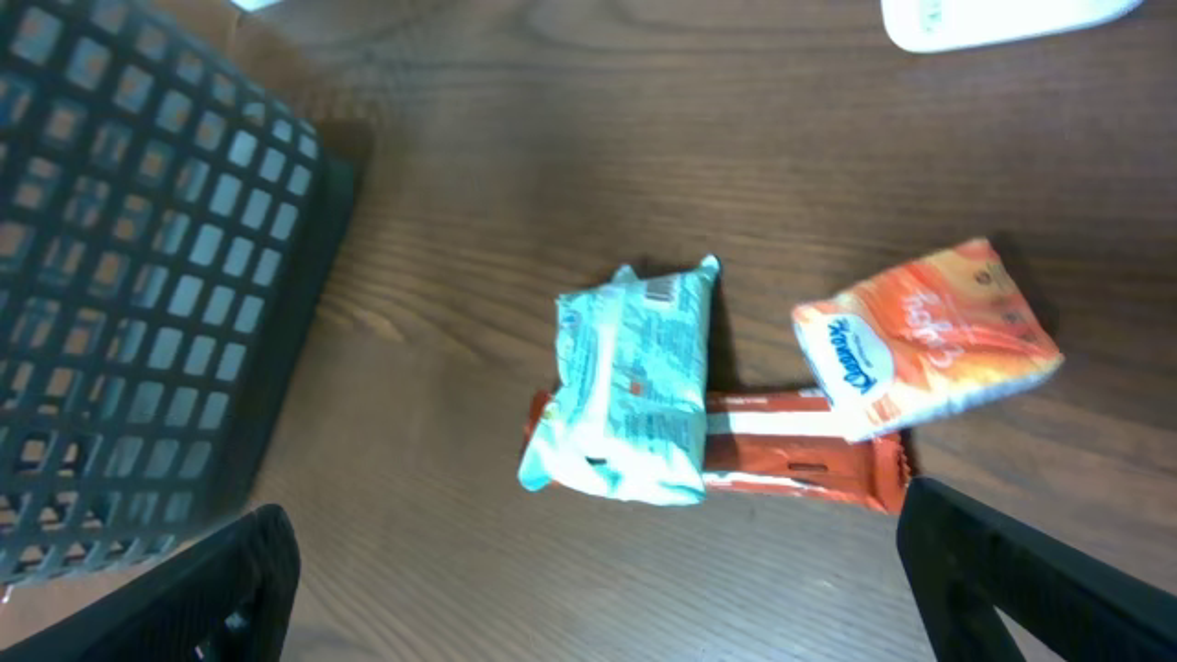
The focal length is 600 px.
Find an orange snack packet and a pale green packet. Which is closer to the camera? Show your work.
Orange snack packet: pixel (925, 342), depth ≈ 20.8 cm
Pale green packet: pixel (618, 438), depth ≈ 23.4 cm
Depths: 20.8 < 23.4
Answer: orange snack packet
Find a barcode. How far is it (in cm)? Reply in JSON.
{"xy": [659, 287], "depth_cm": 27.9}
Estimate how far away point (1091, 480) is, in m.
0.199
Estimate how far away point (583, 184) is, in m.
0.358
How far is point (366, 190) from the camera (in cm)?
48.4
